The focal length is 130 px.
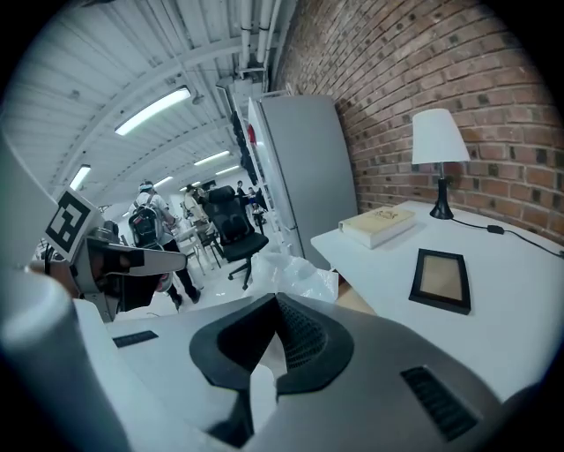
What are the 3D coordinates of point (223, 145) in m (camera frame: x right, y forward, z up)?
(-1.757, 3.506, 2.493)

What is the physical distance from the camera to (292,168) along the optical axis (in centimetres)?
74.9

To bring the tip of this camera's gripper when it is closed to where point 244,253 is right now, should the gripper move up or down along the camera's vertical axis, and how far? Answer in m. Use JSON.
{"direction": "down", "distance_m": 0.214}

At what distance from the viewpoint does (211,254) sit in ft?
7.99

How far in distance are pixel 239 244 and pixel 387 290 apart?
4.865 feet

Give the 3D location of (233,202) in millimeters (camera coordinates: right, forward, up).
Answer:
(-616, 1673, 321)

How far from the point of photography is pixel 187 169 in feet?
11.61

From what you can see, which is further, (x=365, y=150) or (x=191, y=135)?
(x=191, y=135)

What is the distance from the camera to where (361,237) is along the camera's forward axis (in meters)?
0.35

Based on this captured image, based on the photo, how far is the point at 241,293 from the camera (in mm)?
1349

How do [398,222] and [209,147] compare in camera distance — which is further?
[209,147]

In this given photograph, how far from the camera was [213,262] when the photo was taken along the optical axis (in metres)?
2.22

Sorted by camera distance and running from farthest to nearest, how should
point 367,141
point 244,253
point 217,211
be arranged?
point 217,211
point 244,253
point 367,141

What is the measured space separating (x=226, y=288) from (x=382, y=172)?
186.6cm

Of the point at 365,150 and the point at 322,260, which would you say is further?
the point at 322,260

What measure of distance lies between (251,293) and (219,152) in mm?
4509

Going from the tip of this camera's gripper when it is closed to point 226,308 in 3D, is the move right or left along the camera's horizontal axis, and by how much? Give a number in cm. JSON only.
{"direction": "left", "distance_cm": 2.9}

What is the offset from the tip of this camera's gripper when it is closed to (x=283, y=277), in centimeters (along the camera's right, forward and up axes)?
(0.9, 1.5, 0.5)

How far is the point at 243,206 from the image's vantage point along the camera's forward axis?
173.3cm

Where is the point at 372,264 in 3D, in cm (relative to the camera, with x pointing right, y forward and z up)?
(21.7, 27.7, -8.9)

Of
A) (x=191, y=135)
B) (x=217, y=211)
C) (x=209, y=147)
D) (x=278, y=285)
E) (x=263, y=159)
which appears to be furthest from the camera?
(x=209, y=147)

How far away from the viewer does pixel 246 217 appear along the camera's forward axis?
174.3 cm

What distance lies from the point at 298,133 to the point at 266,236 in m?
2.20

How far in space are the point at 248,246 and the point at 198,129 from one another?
9.898ft

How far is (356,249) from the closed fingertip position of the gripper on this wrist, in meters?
0.33

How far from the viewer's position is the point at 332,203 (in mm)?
861

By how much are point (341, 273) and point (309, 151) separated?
72.9 centimetres
